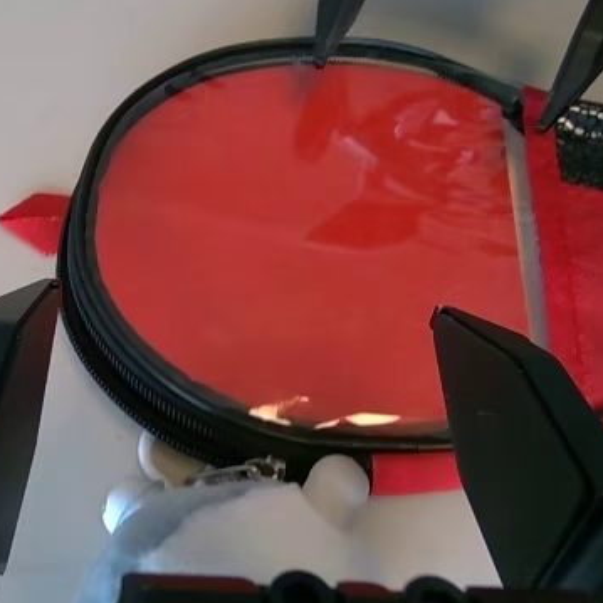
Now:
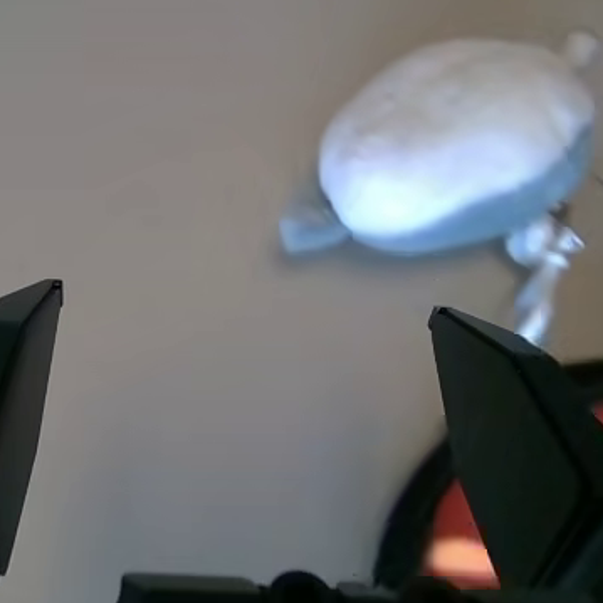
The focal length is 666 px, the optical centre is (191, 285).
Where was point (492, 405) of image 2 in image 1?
on the gripper
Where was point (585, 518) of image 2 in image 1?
on the gripper
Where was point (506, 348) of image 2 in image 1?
on the gripper
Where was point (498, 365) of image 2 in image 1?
on the gripper
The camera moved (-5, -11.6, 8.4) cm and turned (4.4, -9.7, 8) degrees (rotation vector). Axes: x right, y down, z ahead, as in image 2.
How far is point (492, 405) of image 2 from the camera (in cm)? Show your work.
Match in image 1: it moves with the camera, so can't triangulate
Depth ≈ 10.3 cm
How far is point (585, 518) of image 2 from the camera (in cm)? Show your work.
Match in image 1: it moves with the camera, so can't triangulate
Depth ≈ 7.9 cm
